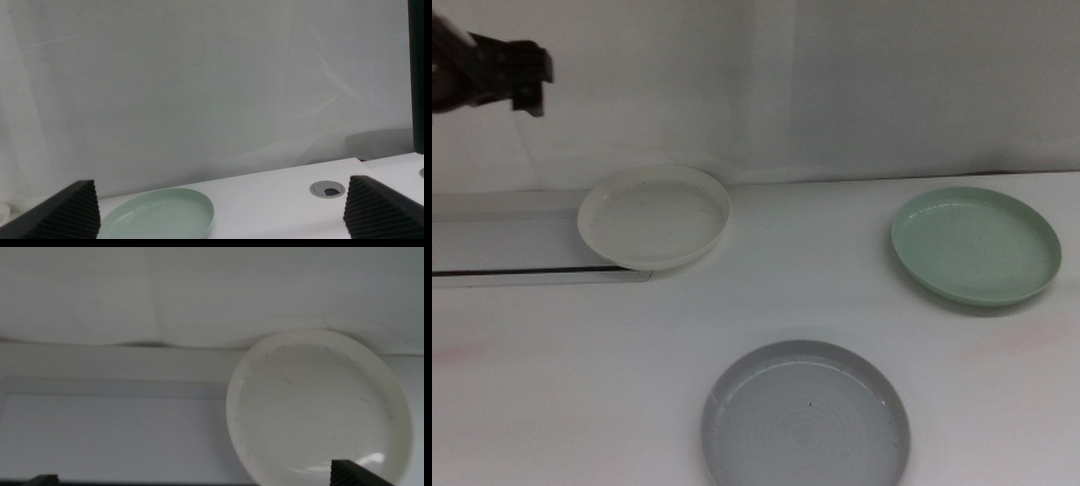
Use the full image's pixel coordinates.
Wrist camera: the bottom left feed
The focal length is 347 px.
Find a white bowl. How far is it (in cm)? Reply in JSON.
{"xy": [317, 409], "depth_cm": 37.8}
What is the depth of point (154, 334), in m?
0.40
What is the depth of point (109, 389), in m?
0.39
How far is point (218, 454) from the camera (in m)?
0.36
